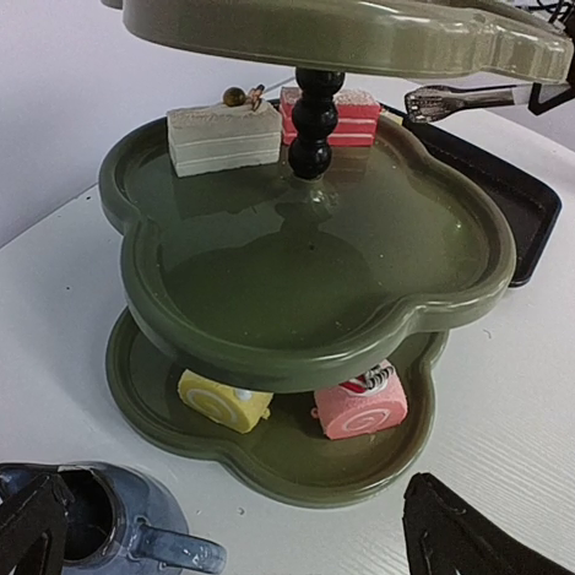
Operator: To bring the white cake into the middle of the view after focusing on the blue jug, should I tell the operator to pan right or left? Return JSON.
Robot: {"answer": "right"}
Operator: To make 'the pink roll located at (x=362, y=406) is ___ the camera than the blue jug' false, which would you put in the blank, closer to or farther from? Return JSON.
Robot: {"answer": "closer to"}
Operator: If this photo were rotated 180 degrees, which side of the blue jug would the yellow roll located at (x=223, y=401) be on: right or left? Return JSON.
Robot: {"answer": "left"}
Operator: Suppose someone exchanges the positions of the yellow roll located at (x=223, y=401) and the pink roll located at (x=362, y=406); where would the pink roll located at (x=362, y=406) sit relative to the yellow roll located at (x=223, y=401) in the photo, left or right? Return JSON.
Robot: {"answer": "left"}
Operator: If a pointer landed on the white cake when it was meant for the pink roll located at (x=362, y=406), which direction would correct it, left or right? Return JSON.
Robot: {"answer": "right"}
